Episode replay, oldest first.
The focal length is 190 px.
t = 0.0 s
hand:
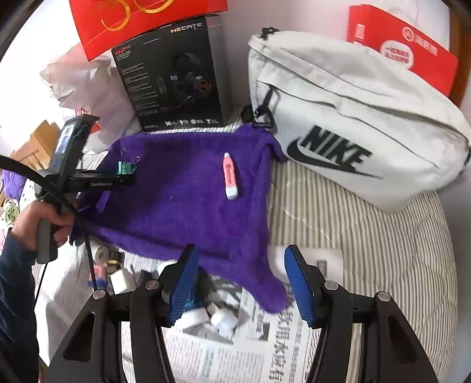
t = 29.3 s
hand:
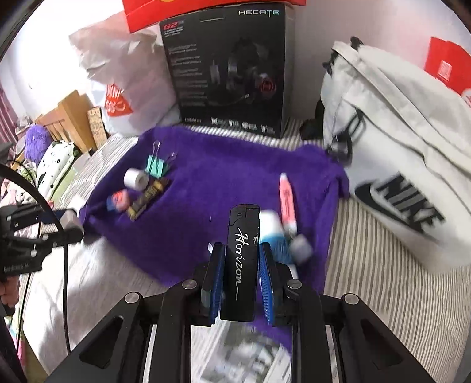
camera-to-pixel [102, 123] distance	61.0 centimeters
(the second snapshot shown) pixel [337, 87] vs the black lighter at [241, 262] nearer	The black lighter at [241, 262]
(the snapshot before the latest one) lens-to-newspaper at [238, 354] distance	14.6 centimeters
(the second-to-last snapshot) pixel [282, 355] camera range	13.8 centimeters
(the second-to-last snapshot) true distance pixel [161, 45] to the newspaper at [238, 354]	46.0 centimeters
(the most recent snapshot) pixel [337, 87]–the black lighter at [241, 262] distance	20.8 centimeters
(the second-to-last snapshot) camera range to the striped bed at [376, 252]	18.9 centimeters
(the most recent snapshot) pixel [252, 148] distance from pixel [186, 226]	14.1 centimeters
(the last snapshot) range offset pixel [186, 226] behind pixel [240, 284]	12.1 centimeters
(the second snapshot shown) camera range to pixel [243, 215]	13.1 centimeters
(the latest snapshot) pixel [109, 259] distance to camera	20.9 centimeters
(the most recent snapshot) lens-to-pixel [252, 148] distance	26.6 centimeters
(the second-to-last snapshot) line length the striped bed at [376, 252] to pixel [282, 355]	17.4 centimeters
